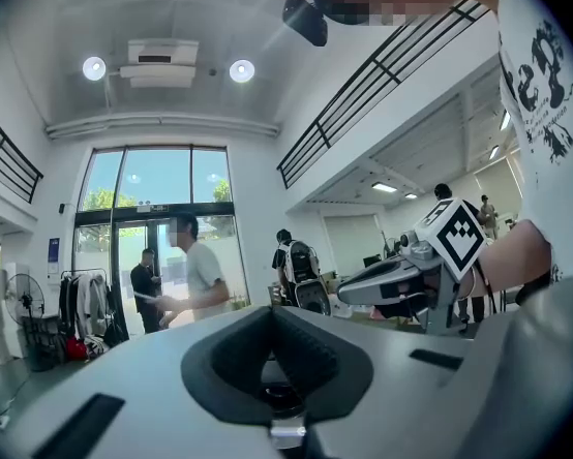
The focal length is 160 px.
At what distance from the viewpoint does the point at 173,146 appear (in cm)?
380.6

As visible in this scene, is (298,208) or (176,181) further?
(298,208)

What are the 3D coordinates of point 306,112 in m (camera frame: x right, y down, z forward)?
(0.641, -3.375, 3.905)

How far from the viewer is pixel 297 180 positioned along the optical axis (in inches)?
166.92

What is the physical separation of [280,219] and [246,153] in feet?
8.160

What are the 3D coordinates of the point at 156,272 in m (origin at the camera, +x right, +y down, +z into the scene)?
(-2.928, 0.990, 2.799)

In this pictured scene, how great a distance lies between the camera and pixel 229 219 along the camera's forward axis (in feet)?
13.392

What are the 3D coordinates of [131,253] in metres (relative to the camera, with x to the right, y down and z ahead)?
(-3.544, 0.569, 2.604)

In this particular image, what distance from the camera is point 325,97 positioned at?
10.803ft

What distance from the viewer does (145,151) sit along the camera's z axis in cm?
334.1

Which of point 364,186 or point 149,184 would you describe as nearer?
point 149,184

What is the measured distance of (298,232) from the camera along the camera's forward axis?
4837mm

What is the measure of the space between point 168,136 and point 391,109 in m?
5.461

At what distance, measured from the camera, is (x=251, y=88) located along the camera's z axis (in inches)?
156.71

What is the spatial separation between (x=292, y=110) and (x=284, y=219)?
3628mm

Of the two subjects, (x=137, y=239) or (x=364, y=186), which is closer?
(x=137, y=239)

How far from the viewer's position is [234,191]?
4.206 m

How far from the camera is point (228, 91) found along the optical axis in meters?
3.832

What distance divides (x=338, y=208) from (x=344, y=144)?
11.194 feet

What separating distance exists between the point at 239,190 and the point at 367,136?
11.195 feet

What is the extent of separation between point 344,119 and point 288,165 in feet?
7.295
